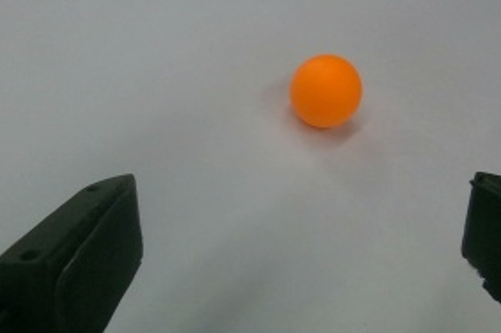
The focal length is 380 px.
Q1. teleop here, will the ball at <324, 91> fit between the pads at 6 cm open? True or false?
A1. True.

